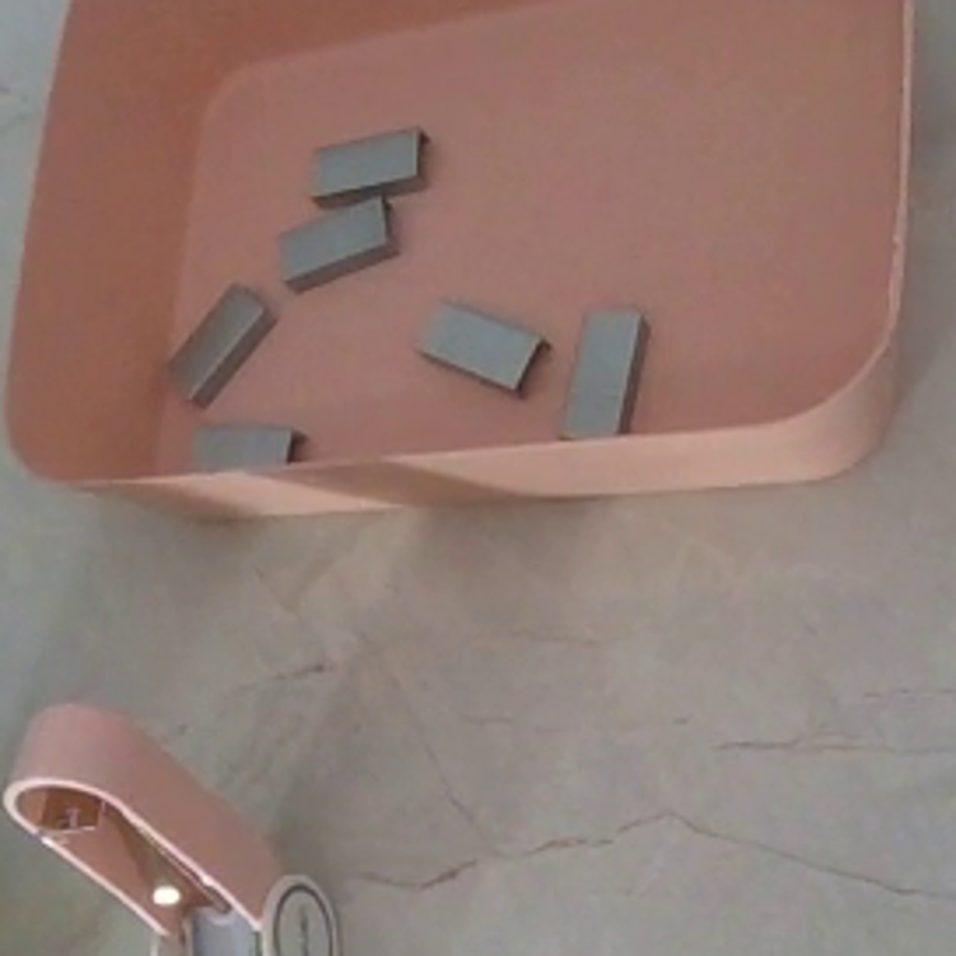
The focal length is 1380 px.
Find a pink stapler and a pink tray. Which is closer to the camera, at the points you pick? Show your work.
Pink stapler: at (243, 933), depth ≈ 26.3 cm
Pink tray: at (642, 40), depth ≈ 29.0 cm
Comparison: 26.3 < 29.0
Closer to the camera: pink stapler
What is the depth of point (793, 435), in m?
0.224
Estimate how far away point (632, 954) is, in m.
0.254
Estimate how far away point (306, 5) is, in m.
0.312
